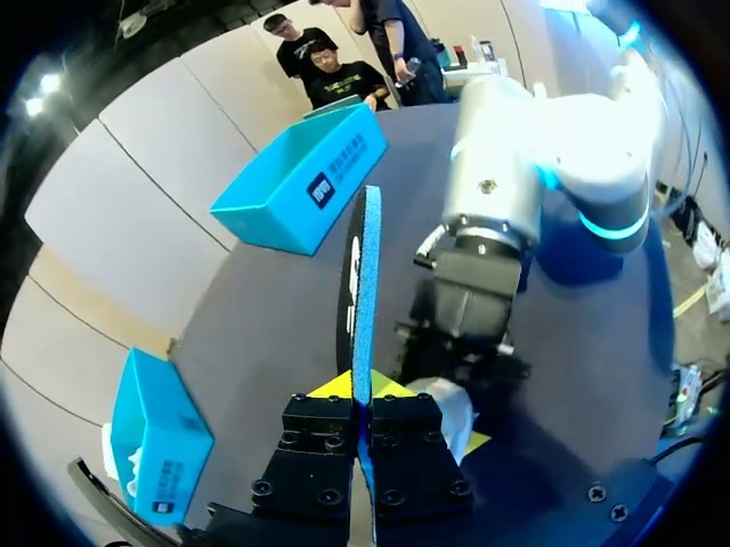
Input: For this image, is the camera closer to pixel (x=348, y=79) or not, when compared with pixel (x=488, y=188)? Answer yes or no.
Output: no
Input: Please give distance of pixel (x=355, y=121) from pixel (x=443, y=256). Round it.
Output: about 43cm
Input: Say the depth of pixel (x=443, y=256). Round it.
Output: about 18cm
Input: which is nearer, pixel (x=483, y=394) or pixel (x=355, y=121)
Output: pixel (x=483, y=394)
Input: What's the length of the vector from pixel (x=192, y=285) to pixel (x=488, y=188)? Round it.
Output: about 189cm
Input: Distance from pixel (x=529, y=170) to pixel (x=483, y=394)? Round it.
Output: about 23cm
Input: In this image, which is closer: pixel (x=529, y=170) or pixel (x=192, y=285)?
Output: pixel (x=529, y=170)
